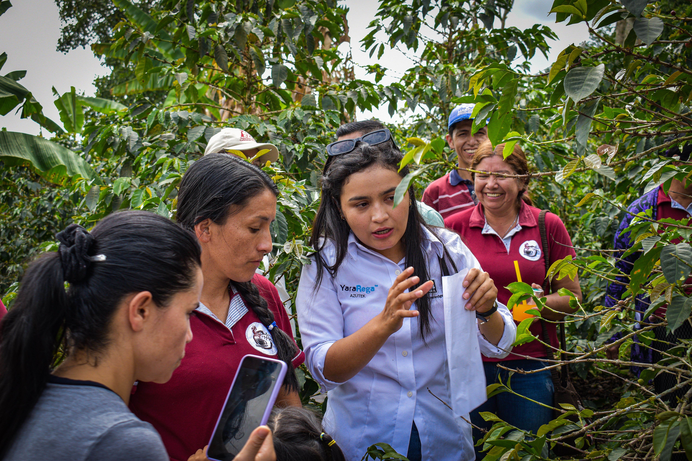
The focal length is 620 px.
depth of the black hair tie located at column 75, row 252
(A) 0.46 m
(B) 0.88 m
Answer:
B
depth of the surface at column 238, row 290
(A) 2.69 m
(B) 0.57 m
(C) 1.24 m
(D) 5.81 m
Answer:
C
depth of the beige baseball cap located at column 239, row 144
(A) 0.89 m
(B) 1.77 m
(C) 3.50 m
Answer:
B
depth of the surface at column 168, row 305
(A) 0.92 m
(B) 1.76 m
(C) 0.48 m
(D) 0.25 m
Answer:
A
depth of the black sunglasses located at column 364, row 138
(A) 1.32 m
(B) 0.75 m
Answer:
A
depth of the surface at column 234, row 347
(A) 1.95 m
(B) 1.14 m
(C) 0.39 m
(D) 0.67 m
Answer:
B
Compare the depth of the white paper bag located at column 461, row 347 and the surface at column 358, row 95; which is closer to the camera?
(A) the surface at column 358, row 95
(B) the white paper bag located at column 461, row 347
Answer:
B
